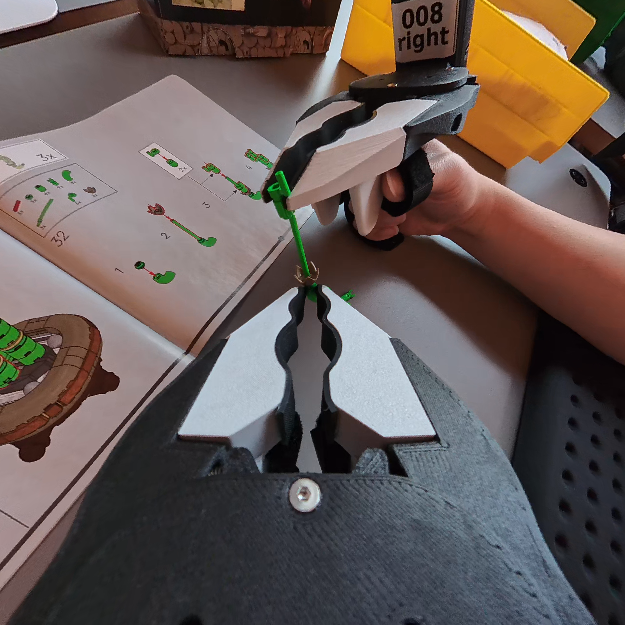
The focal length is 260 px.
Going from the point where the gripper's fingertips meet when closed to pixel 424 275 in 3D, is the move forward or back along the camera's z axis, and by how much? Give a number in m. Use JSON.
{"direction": "forward", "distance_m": 0.094}

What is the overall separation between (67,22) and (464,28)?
0.318 metres

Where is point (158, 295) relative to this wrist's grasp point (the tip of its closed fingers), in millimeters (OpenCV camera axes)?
(-96, 3, 13)

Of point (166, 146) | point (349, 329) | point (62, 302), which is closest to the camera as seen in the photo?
point (349, 329)

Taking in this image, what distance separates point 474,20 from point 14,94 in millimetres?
398

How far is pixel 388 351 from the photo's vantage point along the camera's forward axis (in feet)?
0.294

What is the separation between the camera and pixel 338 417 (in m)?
0.070

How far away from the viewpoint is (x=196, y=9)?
22.6 cm

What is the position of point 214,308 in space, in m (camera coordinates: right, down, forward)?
(-0.065, -0.002, 0.174)

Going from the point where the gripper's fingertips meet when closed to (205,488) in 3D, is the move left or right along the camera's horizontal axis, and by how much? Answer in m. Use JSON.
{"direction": "left", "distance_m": 0.020}

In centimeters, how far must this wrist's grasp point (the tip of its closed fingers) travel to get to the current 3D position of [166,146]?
17.6

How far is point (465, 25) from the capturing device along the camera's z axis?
0.156 meters

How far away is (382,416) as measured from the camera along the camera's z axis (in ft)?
0.226

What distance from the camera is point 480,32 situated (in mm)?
260

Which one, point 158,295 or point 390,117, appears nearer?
point 390,117

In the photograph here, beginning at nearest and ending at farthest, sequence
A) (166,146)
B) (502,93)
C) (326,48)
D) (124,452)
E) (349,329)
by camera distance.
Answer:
(124,452)
(349,329)
(166,146)
(502,93)
(326,48)

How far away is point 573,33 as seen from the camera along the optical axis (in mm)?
358

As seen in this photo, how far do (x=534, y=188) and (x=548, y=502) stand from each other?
37.7 centimetres

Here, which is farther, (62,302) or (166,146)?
(166,146)

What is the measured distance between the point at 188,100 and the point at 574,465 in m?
0.433

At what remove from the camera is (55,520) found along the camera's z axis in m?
0.123

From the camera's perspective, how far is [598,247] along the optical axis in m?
0.214

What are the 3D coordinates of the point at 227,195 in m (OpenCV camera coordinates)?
(-0.069, -0.095, 0.213)

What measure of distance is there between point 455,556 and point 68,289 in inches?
8.16

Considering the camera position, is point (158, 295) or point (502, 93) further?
point (502, 93)

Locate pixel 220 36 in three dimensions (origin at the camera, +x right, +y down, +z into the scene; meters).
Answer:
(-0.088, -0.263, 0.250)

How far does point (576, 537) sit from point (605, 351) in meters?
0.164
